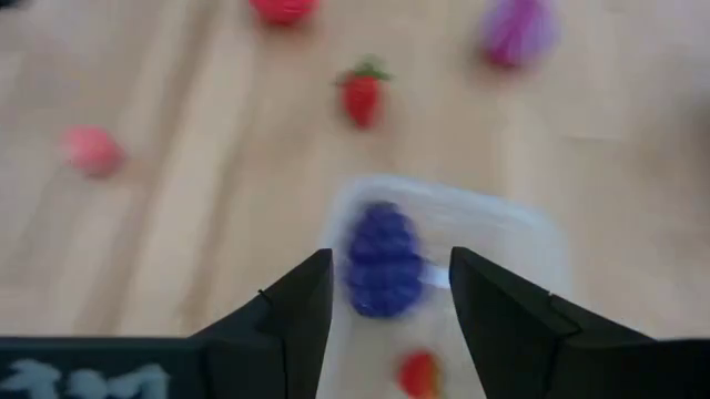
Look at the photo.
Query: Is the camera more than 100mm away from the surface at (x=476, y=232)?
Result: yes
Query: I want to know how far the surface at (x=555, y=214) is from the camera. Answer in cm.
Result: 24.1cm.
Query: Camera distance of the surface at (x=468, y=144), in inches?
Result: 10.2in from the camera.
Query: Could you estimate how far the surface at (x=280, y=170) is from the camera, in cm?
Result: Approximately 25.0cm.
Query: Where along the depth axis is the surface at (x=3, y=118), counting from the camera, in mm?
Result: 261mm, roughly.
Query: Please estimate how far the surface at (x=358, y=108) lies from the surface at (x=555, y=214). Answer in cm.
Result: Just about 15.1cm.
